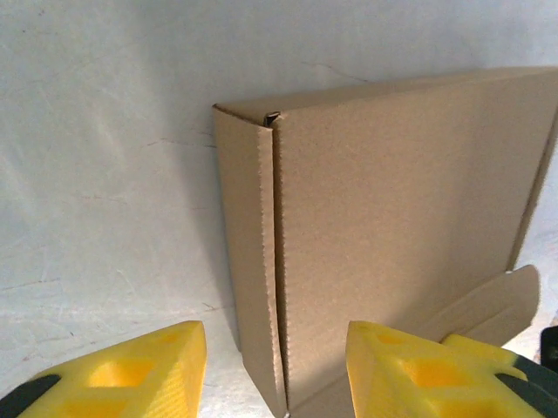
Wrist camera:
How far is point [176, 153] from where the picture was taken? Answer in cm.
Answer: around 13.5 cm
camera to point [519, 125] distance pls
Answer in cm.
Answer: around 18.4 cm
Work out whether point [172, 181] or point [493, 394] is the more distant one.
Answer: point [172, 181]
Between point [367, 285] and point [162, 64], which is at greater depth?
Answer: point [367, 285]
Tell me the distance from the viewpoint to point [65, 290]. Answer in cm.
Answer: around 13.0 cm
